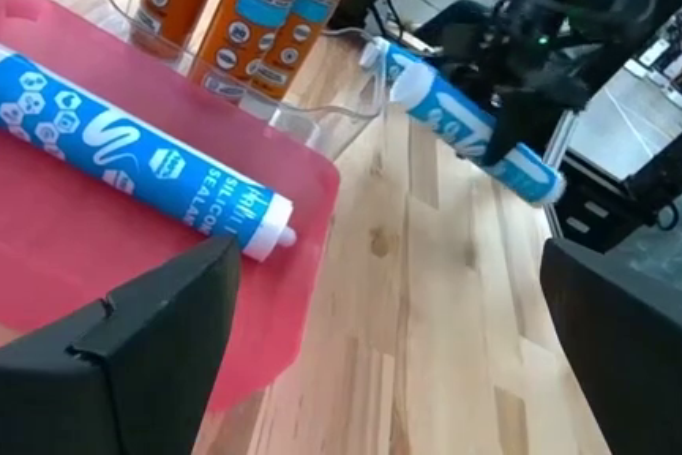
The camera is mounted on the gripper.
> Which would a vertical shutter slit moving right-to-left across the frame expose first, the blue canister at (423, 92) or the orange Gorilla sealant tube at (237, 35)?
The blue canister.
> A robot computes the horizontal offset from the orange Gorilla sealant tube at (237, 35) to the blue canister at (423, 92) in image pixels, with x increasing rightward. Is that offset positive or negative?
Positive.
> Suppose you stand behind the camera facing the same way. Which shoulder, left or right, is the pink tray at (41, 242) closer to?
Left.
